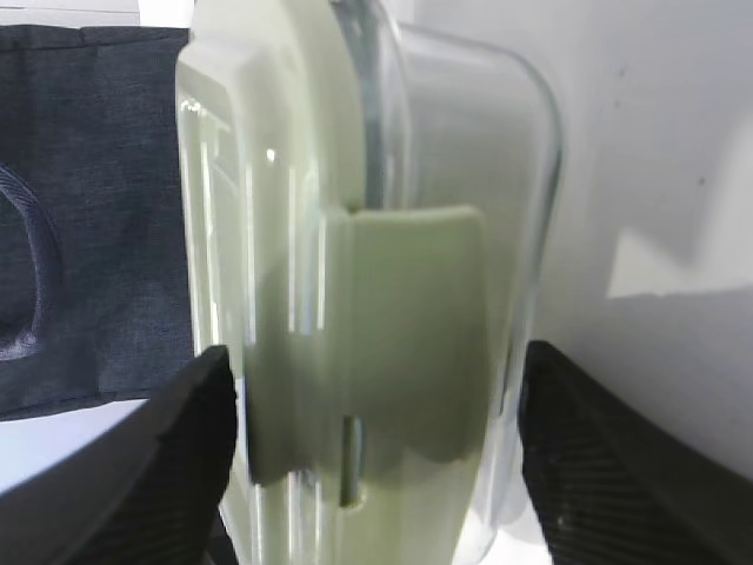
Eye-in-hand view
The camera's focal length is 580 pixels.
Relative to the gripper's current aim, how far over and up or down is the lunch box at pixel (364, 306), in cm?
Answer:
0.2 left, 3.3 up
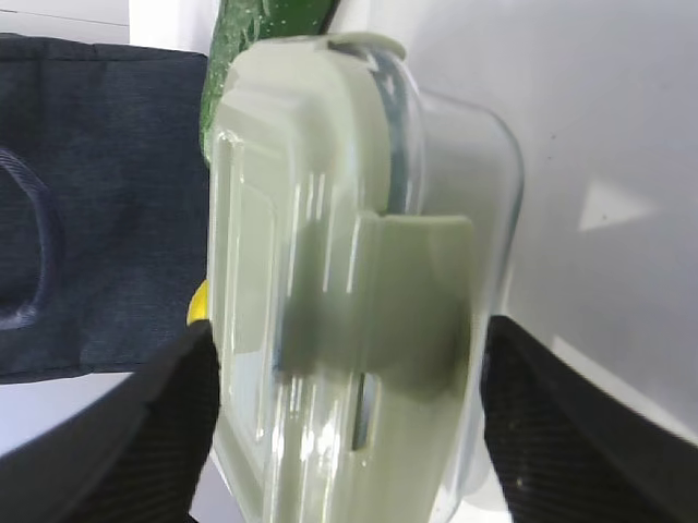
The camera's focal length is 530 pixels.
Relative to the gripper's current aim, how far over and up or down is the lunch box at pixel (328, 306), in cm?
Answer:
0.4 left, 1.6 up
